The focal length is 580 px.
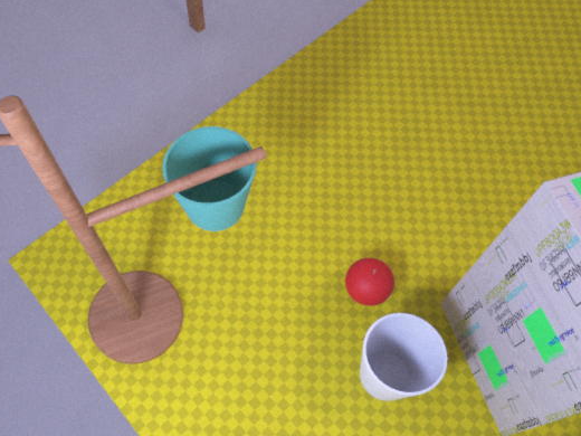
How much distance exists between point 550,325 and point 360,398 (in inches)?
10.35

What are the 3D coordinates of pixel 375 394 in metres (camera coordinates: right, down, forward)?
(0.102, 0.213, 0.712)

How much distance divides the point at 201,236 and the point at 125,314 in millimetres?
157

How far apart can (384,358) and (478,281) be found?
6.44 inches

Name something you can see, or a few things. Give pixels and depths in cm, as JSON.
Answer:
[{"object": "box", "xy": [573, 307], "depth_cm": 52.9}, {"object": "cup", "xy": [401, 358], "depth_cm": 75.9}]

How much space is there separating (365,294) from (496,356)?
16.5 cm

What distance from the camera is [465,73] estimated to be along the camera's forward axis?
0.996 meters

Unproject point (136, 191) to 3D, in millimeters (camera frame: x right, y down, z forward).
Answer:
(-235, -40, 861)

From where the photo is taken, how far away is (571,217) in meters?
0.505

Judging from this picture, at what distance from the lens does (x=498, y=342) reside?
67.5cm

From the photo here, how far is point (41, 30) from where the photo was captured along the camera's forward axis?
7.067 feet

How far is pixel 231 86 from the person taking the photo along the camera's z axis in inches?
81.31

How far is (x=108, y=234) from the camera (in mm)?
826

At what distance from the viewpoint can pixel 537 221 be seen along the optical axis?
54.5 centimetres

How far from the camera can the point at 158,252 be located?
817 mm
